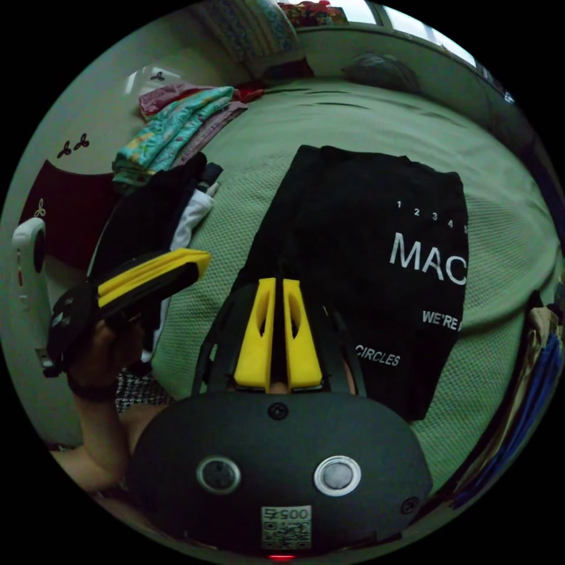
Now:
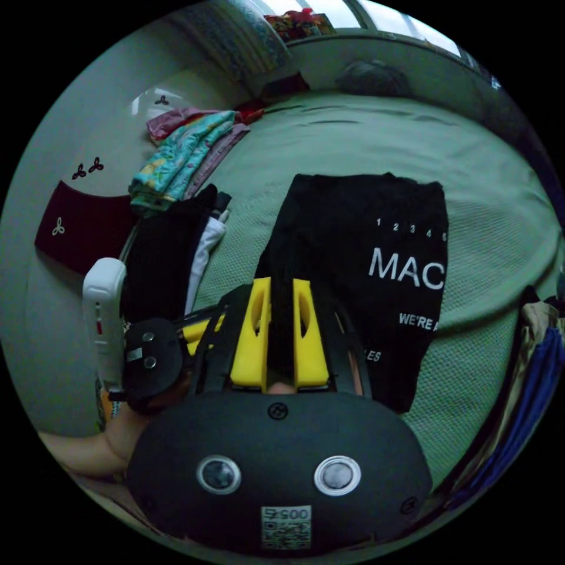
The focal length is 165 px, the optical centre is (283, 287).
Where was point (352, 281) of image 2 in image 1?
[371, 270]
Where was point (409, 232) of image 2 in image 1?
[431, 219]
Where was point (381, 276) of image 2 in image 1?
[404, 266]
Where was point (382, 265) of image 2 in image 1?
[404, 253]
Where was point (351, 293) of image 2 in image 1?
[369, 284]
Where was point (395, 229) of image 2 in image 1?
[416, 215]
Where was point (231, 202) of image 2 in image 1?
[222, 175]
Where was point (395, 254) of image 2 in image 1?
[417, 243]
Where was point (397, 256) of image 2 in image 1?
[419, 245]
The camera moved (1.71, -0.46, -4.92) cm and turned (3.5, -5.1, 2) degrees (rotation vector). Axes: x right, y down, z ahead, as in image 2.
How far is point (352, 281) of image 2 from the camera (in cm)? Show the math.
Same point in image 1: (371, 270)
Lens distortion: too large to triangulate
Estimated depth ≈ 20.1 cm
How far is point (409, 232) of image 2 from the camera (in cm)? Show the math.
Same point in image 1: (431, 219)
Lens distortion: too large to triangulate
Estimated depth ≈ 18.2 cm
